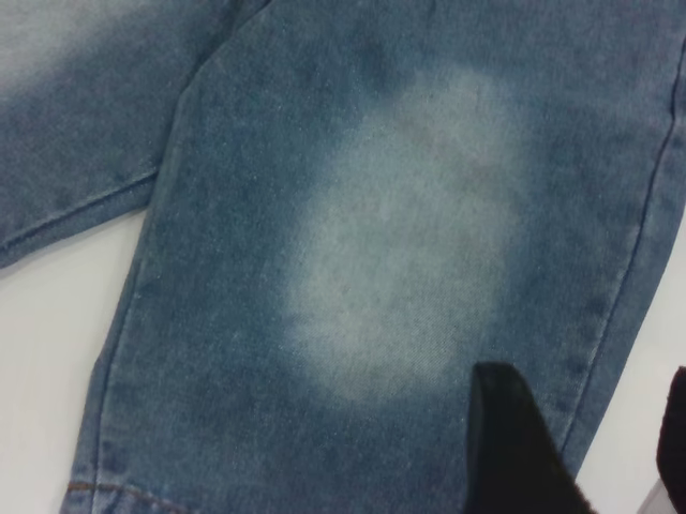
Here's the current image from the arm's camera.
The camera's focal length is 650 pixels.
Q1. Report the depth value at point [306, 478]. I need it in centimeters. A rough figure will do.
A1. Depth: 28 cm.

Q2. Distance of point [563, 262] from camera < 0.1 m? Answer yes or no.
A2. no

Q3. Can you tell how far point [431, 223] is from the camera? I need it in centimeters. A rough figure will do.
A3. Its depth is about 30 cm.

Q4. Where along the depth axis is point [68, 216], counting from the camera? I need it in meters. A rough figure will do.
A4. The camera is 0.28 m from point [68, 216].

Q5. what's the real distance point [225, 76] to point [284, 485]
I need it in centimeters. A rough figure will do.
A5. Approximately 18 cm.

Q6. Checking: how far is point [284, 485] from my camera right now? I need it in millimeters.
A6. Estimated at 275 mm.

